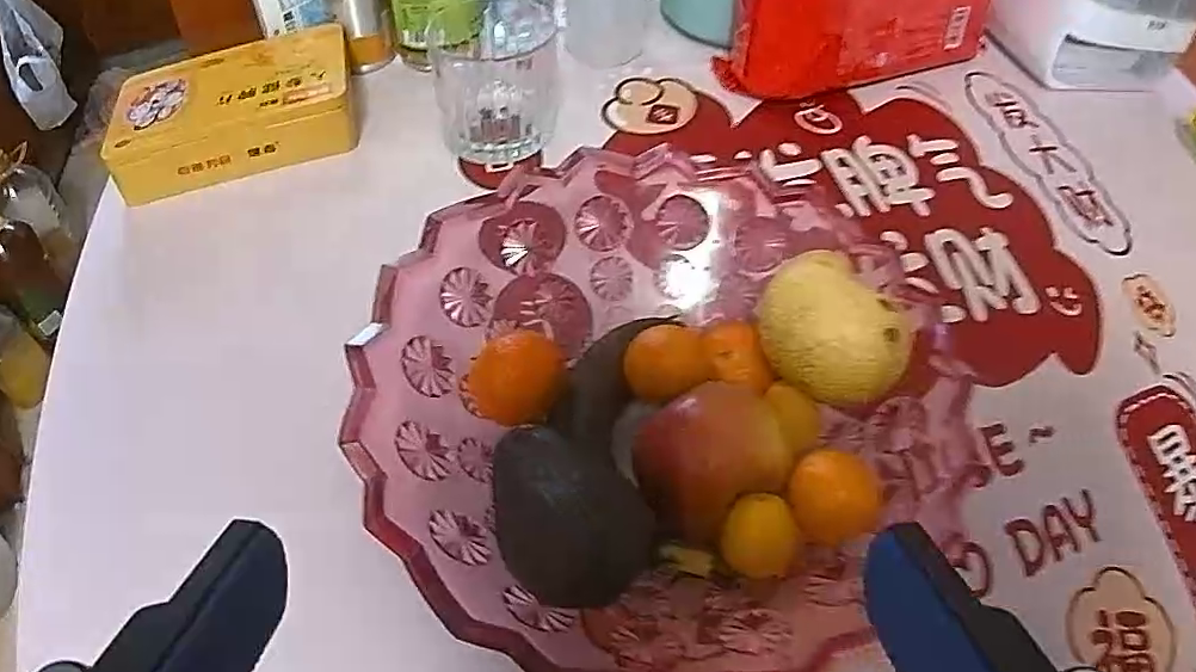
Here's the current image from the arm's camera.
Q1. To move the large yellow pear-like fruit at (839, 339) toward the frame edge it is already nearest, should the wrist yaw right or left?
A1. left

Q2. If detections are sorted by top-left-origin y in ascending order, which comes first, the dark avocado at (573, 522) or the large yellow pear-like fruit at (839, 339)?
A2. the large yellow pear-like fruit

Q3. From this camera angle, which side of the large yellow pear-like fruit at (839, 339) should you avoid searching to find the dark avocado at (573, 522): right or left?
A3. right

